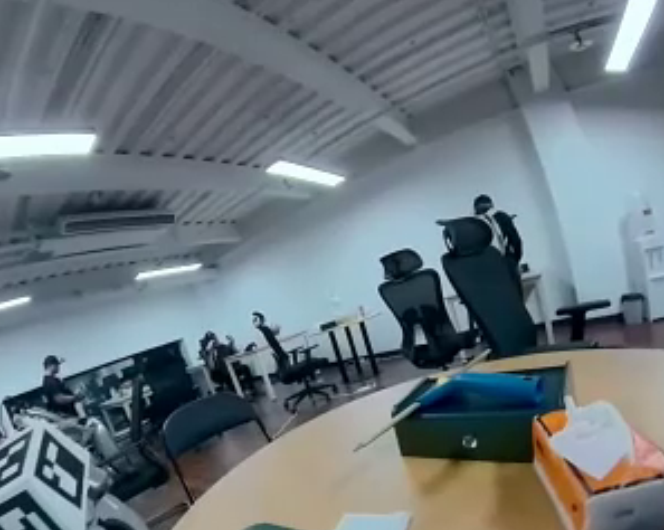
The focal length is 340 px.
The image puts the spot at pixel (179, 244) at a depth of 467cm.
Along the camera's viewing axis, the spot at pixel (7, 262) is 310cm out.
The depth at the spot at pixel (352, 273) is 436cm.
